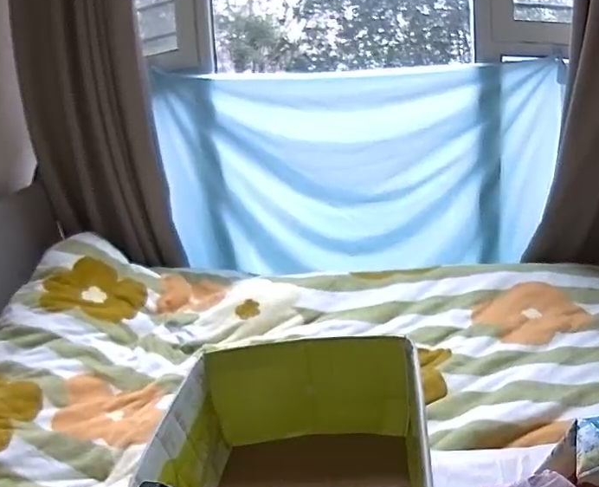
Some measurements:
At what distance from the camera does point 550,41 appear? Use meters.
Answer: about 1.503 meters
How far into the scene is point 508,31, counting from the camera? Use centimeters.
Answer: about 152.5 centimeters
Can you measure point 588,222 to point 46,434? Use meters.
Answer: about 1.540 meters
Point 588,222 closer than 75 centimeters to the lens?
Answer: no
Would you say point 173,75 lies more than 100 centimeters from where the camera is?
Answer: yes
